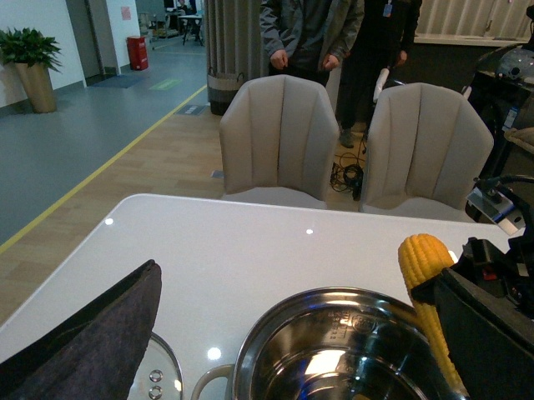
> In the gripper's own frame, what's the up/down move from the current aim to the lid at (159,376)?
347mm down.
> To center the gripper on the lid at (159,376), go left or right?
Left.
> Tell me the distance from the viewpoint to the lid at (159,376).
~438mm.
